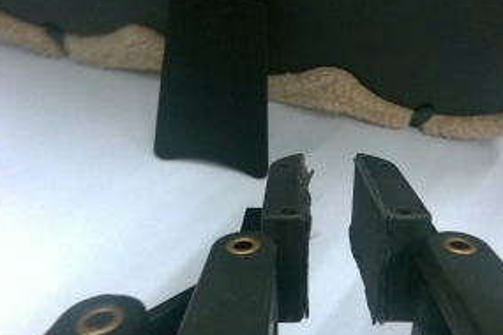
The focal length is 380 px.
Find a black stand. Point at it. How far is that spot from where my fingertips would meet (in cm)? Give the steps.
Where the fingertips would meet: pixel (322, 188), depth ≈ 10.8 cm
Black stand: pixel (212, 80), depth ≈ 17.6 cm
Forward = object depth - fingertip depth = 17.6 - 10.8 = 6.8 cm
Right of the fingertips ≈ -4.8 cm
Down from the fingertips ≈ -5.3 cm
Straight-line distance = √(forward² + right² + down²) = √(6.8² + (-4.8)² + (-5.3)²) = 9.9 cm
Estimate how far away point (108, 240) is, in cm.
15.5
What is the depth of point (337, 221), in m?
0.173
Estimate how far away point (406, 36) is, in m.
0.176
